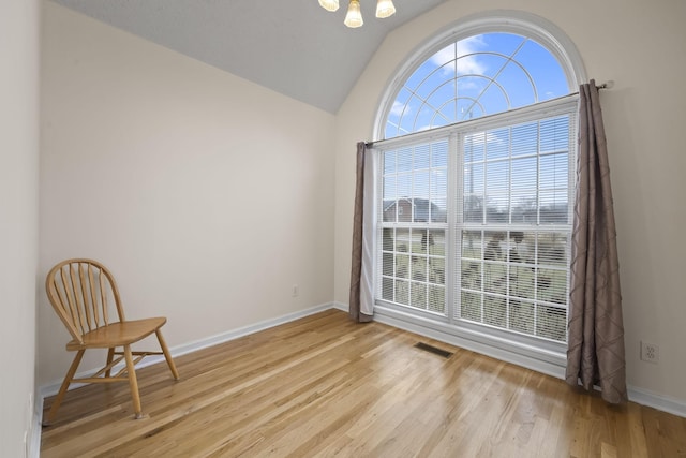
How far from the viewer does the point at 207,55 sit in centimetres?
252

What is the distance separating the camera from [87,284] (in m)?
1.99

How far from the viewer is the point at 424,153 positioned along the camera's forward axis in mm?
2967

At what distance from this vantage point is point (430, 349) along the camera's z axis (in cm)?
259

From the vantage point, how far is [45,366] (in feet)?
6.07

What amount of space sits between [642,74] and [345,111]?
2693 mm

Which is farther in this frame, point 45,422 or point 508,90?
point 508,90

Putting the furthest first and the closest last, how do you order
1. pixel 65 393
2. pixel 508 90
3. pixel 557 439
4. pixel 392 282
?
pixel 392 282 > pixel 508 90 > pixel 65 393 > pixel 557 439

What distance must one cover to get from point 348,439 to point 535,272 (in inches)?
75.1

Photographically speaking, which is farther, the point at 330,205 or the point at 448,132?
the point at 330,205

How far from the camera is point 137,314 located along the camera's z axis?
7.26 ft

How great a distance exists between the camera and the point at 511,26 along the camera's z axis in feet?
7.89

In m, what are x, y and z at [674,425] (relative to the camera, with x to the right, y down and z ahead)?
(1.93, 1.14, 1.62)

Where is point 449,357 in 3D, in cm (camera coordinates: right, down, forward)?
(93, 112, 243)

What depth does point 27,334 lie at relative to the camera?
1131 millimetres

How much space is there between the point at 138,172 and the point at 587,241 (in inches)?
131

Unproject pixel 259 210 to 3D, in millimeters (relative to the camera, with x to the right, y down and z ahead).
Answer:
(-894, -196, 2994)

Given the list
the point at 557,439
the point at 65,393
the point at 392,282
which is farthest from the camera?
the point at 392,282

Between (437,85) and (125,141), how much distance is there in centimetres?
288

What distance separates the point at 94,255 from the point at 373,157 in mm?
2696

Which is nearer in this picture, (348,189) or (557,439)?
(557,439)

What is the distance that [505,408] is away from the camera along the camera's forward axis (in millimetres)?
1772

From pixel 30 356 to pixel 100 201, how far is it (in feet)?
3.81
